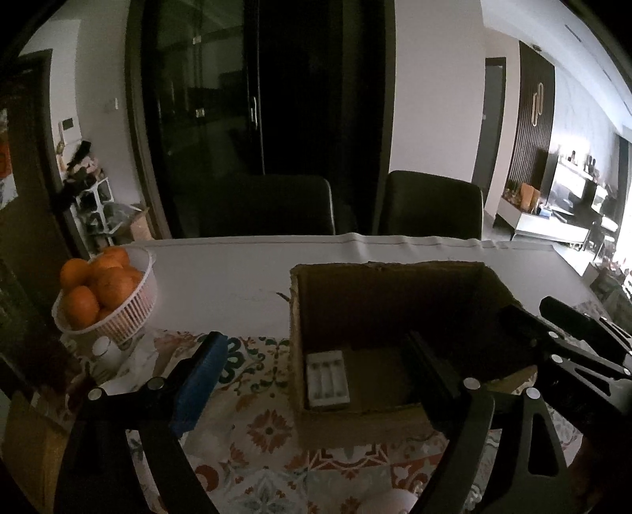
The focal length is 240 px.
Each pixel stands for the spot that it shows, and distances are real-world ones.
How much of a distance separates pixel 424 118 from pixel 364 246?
1043mm

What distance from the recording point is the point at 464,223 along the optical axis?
0.69 meters

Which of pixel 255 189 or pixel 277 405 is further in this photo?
pixel 255 189

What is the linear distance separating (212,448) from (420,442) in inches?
9.66

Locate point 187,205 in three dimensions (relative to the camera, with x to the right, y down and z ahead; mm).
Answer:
(-865, -434, 1478)

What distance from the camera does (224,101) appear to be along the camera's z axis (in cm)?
107.2

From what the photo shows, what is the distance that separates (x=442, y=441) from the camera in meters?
0.21

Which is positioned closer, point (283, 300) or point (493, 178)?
point (283, 300)

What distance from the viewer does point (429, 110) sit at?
1.01 m

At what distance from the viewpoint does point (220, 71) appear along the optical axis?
954 millimetres

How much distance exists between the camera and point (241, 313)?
1.257 ft

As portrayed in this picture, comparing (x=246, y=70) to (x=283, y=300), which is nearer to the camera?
(x=283, y=300)

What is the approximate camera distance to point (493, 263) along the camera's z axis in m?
0.49

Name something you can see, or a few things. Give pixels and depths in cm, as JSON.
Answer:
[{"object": "white battery holder", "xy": [327, 379], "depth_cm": 26.9}, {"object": "open cardboard box", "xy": [387, 276], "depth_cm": 24.0}, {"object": "white sheet", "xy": [236, 276], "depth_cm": 45.4}]

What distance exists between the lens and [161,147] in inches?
47.06

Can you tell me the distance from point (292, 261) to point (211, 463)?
15.39 inches

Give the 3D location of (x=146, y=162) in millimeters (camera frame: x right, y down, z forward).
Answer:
(-1070, -682, 1176)

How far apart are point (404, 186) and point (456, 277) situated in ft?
1.77
